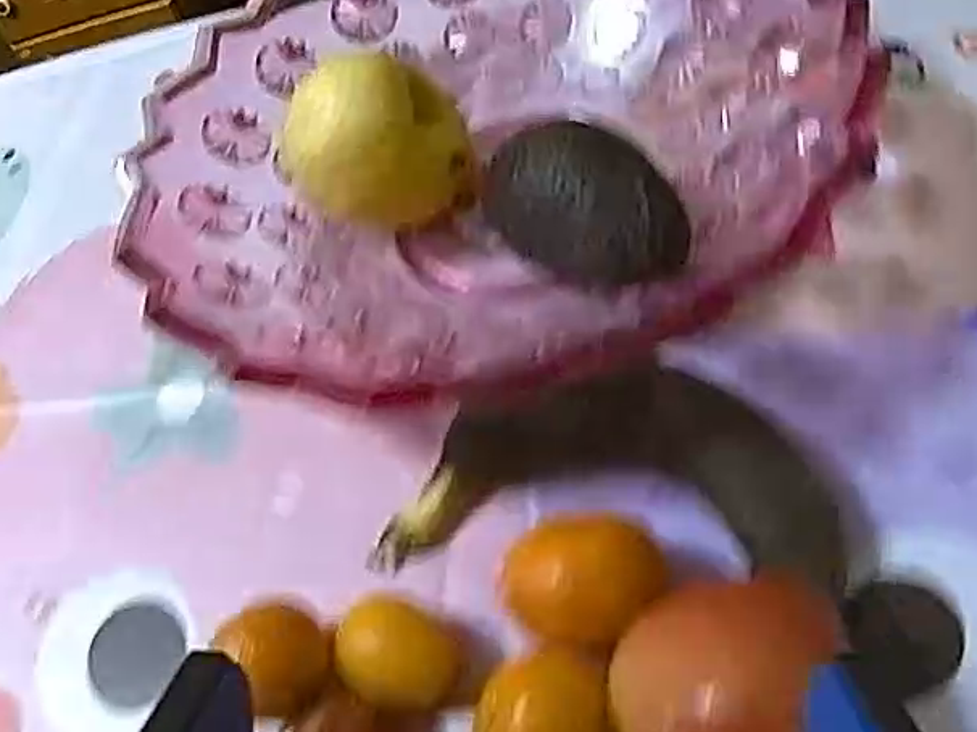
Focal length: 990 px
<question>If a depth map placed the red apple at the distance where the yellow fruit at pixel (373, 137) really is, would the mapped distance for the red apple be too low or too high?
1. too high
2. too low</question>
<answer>1.</answer>
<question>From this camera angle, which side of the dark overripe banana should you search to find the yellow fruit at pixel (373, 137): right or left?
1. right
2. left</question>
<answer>2.</answer>
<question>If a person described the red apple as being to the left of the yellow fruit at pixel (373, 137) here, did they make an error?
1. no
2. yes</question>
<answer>2.</answer>
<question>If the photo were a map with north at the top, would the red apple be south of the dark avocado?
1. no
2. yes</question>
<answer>2.</answer>
